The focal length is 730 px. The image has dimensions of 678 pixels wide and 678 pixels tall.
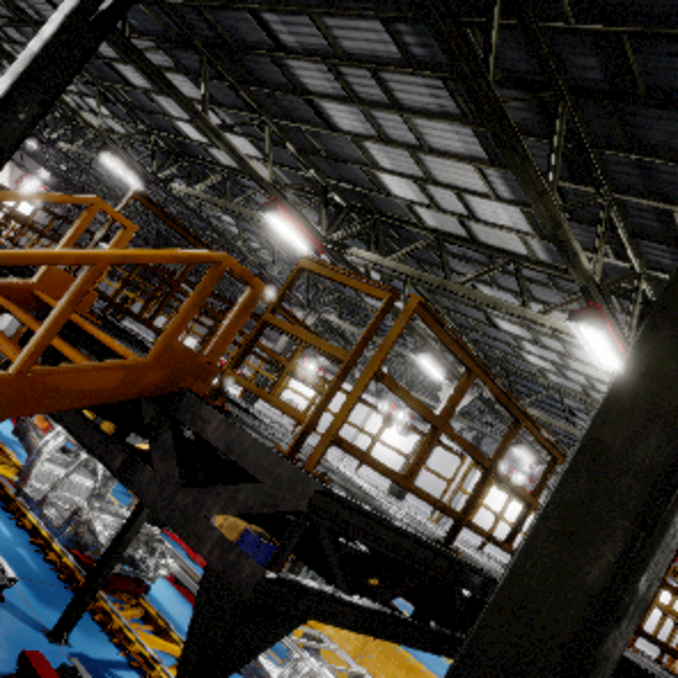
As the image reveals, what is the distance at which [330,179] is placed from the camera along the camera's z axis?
15.8 m

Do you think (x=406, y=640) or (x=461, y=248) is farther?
(x=461, y=248)

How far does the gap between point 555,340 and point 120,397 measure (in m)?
12.9

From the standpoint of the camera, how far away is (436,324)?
4.95 metres

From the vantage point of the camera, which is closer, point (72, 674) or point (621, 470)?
point (621, 470)

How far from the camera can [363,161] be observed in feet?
45.6

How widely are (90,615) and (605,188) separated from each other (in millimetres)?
10514

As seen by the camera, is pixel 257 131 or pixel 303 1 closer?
pixel 303 1

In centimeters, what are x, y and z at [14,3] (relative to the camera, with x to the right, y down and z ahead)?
(-742, -785, 1824)

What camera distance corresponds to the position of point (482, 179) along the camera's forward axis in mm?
11318

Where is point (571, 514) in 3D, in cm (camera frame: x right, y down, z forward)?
(90, 67, 272)

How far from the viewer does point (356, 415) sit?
43414 millimetres

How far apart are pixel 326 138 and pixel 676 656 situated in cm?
1065

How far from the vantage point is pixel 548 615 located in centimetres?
260

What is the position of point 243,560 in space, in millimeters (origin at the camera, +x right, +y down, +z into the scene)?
(-550, 1351, 4580)

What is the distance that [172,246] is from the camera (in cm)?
3137

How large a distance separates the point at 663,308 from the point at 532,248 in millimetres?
10163

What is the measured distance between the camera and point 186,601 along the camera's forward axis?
1618 centimetres

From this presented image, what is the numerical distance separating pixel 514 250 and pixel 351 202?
15.1 ft

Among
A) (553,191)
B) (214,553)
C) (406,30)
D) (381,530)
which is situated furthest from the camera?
(406,30)

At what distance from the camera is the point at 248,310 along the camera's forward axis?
19.1 ft

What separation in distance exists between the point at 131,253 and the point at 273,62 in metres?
8.14

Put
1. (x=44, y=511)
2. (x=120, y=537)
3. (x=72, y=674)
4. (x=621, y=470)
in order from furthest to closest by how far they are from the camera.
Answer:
(x=44, y=511) > (x=120, y=537) > (x=72, y=674) > (x=621, y=470)
